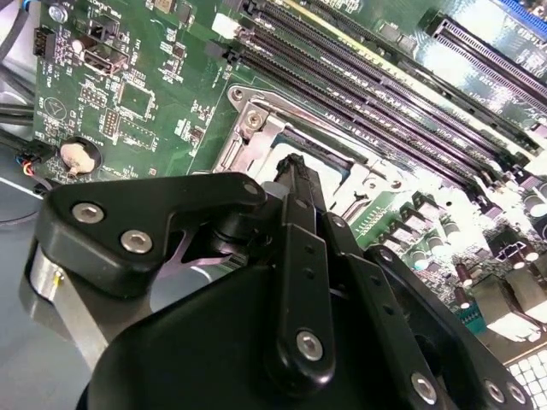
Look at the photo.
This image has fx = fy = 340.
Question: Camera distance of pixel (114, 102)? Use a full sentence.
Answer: From the lens, pixel (114, 102) is about 7.0 in away.

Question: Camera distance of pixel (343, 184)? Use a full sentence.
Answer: From the lens, pixel (343, 184) is about 7.1 in away.

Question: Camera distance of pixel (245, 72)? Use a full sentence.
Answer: From the lens, pixel (245, 72) is about 6.2 in away.

